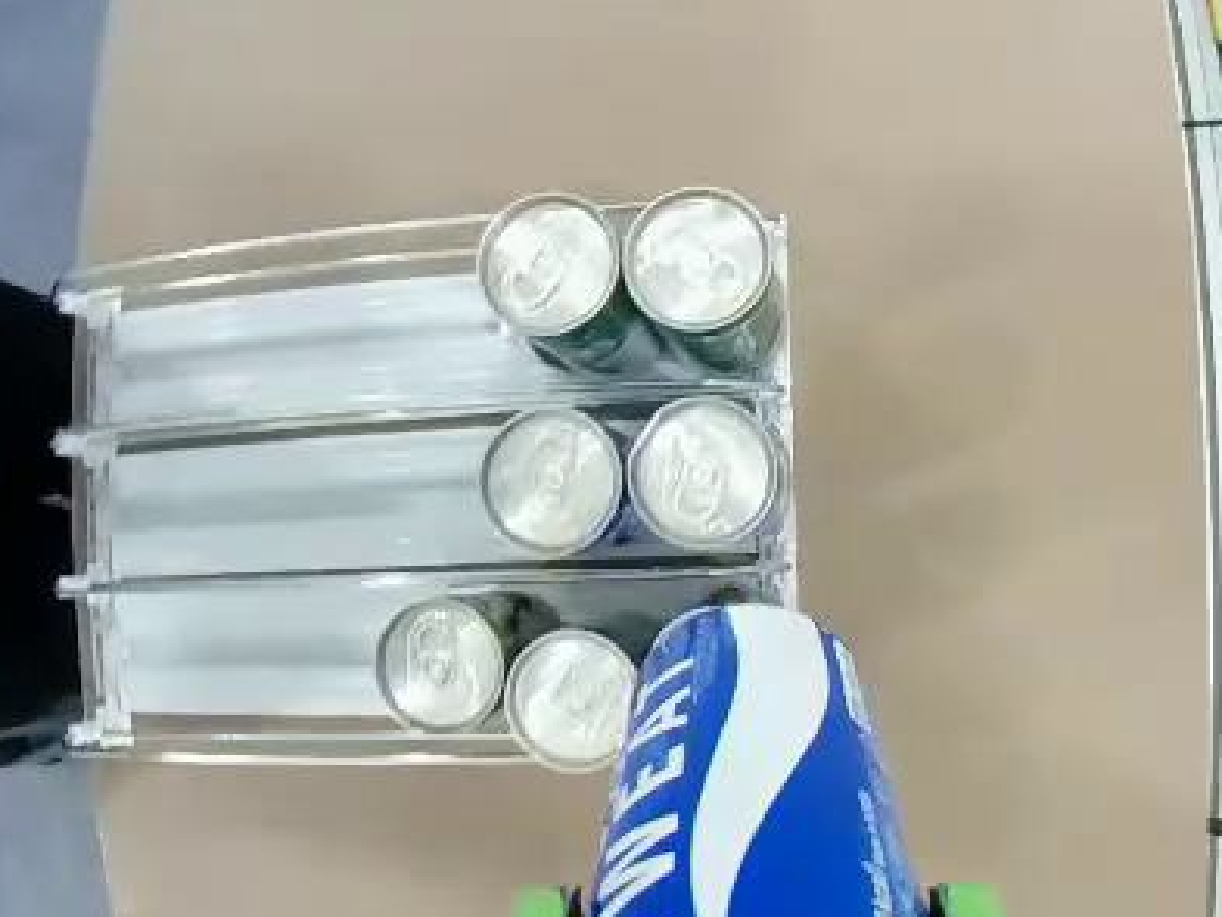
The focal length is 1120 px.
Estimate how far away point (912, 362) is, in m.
0.52
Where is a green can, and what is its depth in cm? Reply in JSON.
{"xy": [701, 256], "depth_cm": 37.5}
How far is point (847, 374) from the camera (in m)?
0.52
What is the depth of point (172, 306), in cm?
52.2
